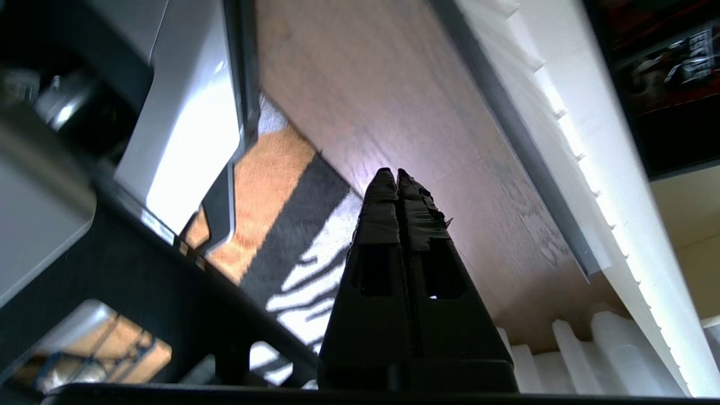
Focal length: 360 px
distance from camera to the spot at pixel (629, 197):
15 centimetres
striped rug (x, y):
(293, 247)
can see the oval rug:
no
